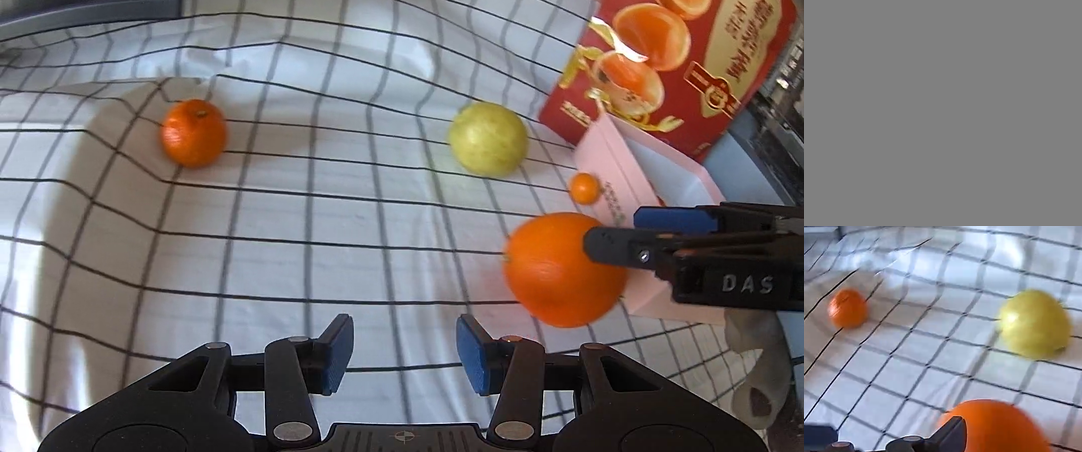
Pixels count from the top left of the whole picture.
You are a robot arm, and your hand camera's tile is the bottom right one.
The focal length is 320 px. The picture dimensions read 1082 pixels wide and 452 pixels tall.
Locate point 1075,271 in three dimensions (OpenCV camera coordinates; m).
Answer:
(0.136, -0.072, 0.314)

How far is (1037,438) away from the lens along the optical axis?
0.172 meters

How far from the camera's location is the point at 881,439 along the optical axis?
0.265 meters

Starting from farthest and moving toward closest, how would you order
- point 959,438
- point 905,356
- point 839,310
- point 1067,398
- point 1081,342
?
point 839,310
point 905,356
point 1081,342
point 1067,398
point 959,438

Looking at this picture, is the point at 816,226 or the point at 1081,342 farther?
the point at 816,226

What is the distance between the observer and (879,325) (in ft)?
1.239

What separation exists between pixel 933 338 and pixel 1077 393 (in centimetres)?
15.6

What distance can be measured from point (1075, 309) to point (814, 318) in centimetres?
30.8

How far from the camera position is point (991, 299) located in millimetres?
360

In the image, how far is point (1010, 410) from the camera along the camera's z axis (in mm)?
183

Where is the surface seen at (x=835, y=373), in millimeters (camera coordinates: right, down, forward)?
(-119, 35, 340)

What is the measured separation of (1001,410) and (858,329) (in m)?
0.247

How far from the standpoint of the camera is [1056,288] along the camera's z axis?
12.83 inches

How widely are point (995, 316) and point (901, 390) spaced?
12.3 centimetres

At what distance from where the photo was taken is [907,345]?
0.340 meters

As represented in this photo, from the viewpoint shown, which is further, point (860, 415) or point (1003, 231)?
point (1003, 231)

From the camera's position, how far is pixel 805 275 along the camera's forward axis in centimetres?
43.2

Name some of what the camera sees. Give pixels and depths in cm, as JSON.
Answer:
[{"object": "pear", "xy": [1035, 323], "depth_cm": 24.5}, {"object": "checked cloth", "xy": [939, 358], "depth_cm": 31.4}]
